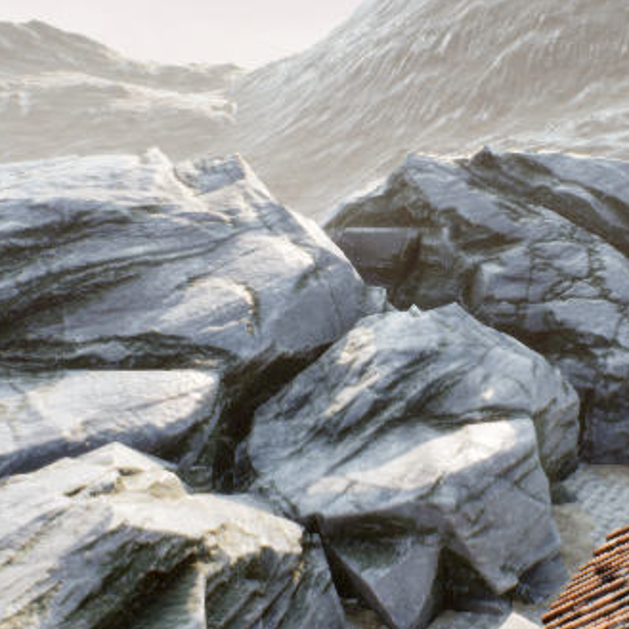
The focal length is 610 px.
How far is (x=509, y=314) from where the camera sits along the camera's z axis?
637 inches

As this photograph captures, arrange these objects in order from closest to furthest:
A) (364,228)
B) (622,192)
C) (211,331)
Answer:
(211,331)
(622,192)
(364,228)

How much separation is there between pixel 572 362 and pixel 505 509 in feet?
18.9

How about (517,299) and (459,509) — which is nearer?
(459,509)

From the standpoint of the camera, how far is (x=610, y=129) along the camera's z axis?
53.2 m

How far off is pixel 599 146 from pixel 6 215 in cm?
4174

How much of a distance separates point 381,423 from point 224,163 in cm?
1135

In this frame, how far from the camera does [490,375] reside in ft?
44.2

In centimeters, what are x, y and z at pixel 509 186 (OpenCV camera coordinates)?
(680, -445, 2016)

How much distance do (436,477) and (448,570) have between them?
1.51 metres

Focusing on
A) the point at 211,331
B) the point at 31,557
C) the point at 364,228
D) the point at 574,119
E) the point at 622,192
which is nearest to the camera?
the point at 31,557

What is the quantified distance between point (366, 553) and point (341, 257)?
317 inches

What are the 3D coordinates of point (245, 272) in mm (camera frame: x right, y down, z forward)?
(-1641, -1146, 15791)

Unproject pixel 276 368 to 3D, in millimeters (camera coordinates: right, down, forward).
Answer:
(-771, 1105, 14527)

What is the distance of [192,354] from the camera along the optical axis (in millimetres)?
13484

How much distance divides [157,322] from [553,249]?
1120 centimetres

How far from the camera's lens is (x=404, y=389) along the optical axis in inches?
530

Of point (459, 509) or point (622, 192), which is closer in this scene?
point (459, 509)

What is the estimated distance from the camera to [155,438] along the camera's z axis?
11255mm

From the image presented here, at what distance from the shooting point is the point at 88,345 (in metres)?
14.2

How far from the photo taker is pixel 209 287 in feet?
50.5

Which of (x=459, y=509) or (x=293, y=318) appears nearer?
(x=459, y=509)

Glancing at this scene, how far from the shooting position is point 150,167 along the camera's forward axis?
1960 centimetres
